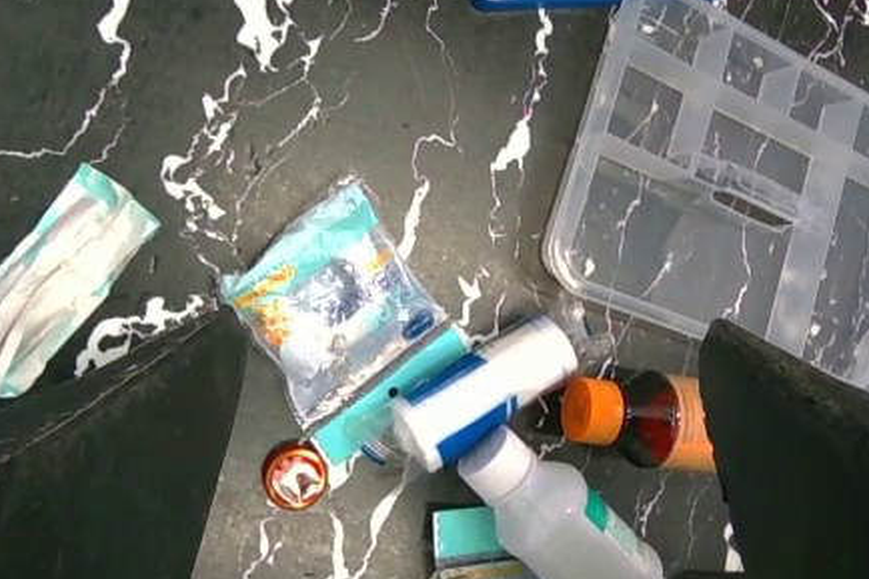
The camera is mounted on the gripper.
Query: The orange-capped amber bottle at pixel (647,417) is how far from the camera?
Result: Around 13.6 inches.
Query: Looking at the orange-capped vial at pixel (297,477), how wide is it?
Result: Around 1.0 inches across.
Query: i need the depth for the white bottle at pixel (555,523)
Result: The white bottle at pixel (555,523) sits about 12.7 inches away.
Query: How far from the orange-capped amber bottle at pixel (647,417) is the white bottle at pixel (555,523)?
Result: I'd say 2.4 inches.
